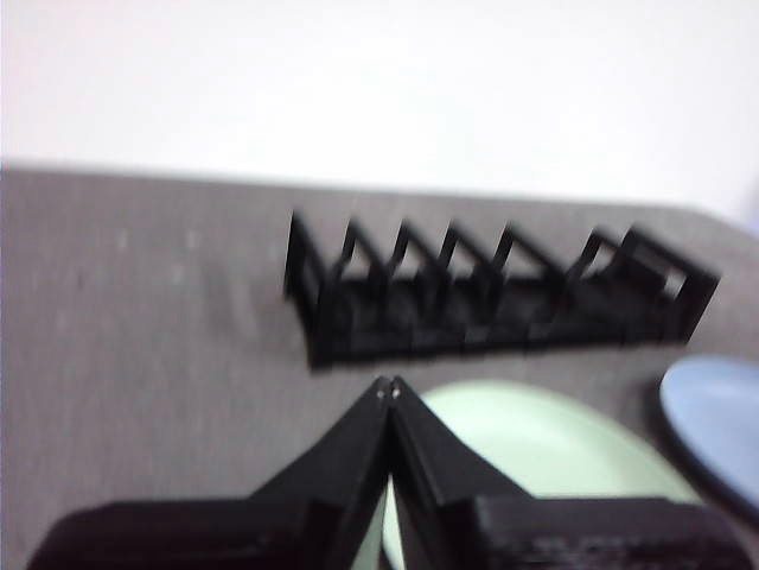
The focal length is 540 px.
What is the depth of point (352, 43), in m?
0.716
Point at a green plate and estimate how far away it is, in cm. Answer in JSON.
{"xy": [554, 444], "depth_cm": 38.0}
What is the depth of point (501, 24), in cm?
76.9
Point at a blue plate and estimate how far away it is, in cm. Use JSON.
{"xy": [707, 392], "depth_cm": 47.5}
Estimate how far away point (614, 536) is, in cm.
5.3
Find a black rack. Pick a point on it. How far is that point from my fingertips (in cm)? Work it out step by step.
Where the fingertips would meet: pixel (388, 394), depth ≈ 13.3 cm
Black rack: pixel (381, 314), depth ≈ 42.7 cm
Ahead = object depth − fingertip depth = 42.7 − 13.3 = 29.4 cm
Right of the fingertips ≈ -0.6 cm
Down from the fingertips ≈ -0.4 cm
Total distance = √(ahead² + right² + down²) = √(29.4² + (-0.6)² + (-0.4)²) = 29.4 cm
